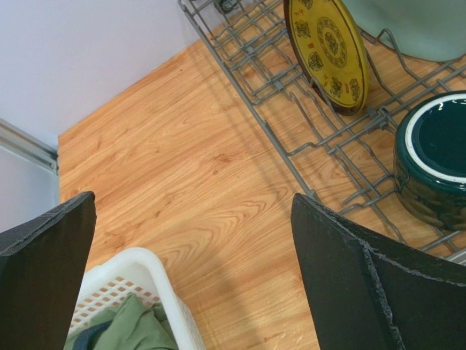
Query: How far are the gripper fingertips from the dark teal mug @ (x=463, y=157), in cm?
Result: 20.5
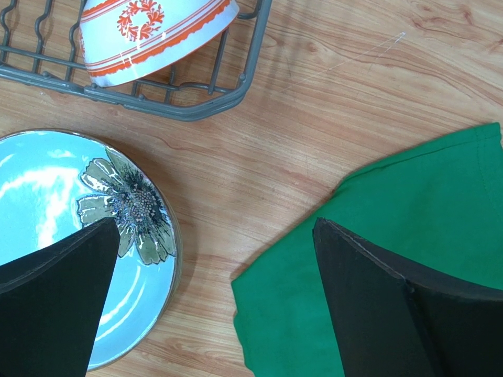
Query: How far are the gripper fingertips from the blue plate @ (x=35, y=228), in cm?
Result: 20.7
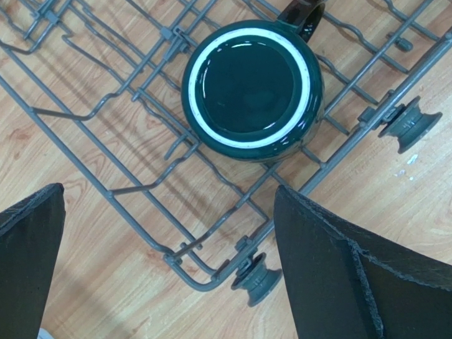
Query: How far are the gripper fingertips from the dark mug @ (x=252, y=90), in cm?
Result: 10.9
